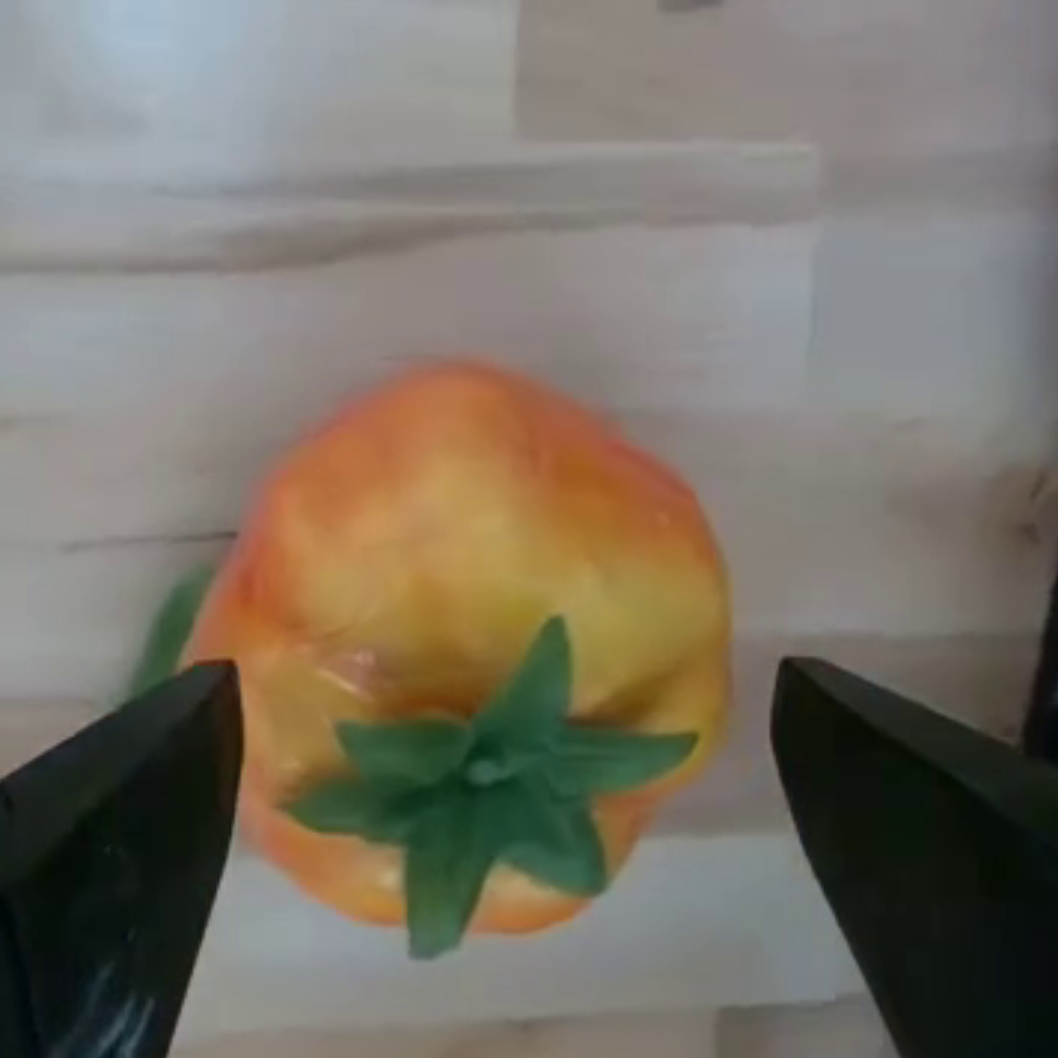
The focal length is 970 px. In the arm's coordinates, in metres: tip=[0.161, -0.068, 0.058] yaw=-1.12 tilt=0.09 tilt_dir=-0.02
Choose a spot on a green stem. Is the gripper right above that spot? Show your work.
Green stem: at (485, 774)
Where the gripper would land: (513, 695)
Error right in the image ≈ -0.003 m
Error up in the image ≈ -0.009 m
Image right, in the arm's axes = (cos(yaw), sin(yaw)) = (cos(-1.12), sin(-1.12)) = (0.436, -0.900)
Image up, in the arm's axes = (-sin(yaw), cos(yaw)) = (0.900, 0.436)
Move = error right × image right + error up × image up = -0.003 × (0.436, -0.900) + (-0.009) × (0.900, 0.436) = (-0.009, -0.001) m
Goal = tip + move = (0.161, -0.068) + (-0.009, -0.001) = (0.152, -0.069) m
Distance to move = √((-0.009)² + (-0.001)²) = 0.009 m
Lined up (within 0.02 m)? 0.009 < 0.02, so yes
